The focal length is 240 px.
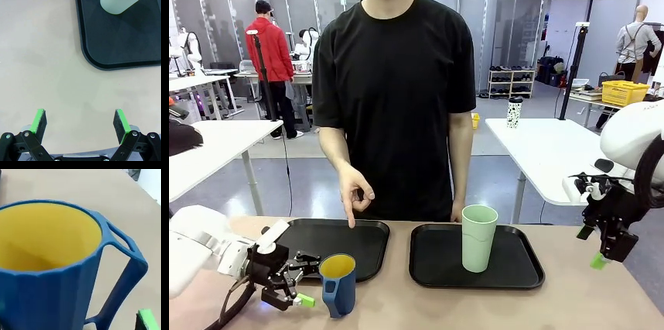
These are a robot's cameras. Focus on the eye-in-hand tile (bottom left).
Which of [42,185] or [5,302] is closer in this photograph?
[5,302]

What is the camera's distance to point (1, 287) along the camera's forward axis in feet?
0.35

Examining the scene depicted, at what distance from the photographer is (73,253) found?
0.17 meters

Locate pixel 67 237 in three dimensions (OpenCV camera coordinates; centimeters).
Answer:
(-0.9, -0.8, 16.8)

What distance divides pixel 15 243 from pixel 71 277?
0.07 metres

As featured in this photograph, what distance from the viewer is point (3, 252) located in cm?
16.5

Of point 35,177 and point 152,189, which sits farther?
point 152,189

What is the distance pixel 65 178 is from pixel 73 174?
0.03m

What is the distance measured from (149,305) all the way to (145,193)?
302 millimetres

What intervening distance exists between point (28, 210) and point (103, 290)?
0.13m

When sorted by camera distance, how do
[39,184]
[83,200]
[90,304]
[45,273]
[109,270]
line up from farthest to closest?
[39,184]
[83,200]
[109,270]
[90,304]
[45,273]

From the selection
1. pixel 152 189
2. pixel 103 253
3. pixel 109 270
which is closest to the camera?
pixel 109 270

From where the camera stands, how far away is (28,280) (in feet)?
0.33

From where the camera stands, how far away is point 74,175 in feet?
1.78

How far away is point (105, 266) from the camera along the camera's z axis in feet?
0.94

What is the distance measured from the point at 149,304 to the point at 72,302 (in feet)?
0.47

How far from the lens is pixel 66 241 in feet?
0.56

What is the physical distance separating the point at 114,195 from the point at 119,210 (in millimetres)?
67

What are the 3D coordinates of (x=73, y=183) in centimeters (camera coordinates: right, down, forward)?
(-1.4, -14.1, 50.4)

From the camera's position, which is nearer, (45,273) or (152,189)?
(45,273)

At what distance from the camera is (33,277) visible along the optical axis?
10.1 cm

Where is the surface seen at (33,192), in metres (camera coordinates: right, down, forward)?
(-0.090, -0.112, 0.457)

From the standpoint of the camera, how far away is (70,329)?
143 millimetres
